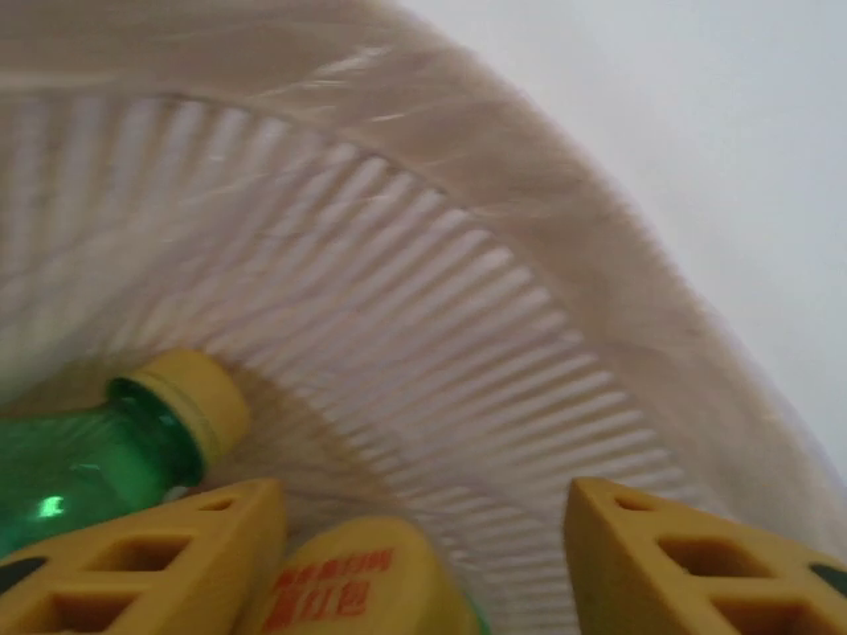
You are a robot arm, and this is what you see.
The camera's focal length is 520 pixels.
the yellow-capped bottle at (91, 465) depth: 4 in
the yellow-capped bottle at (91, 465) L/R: left
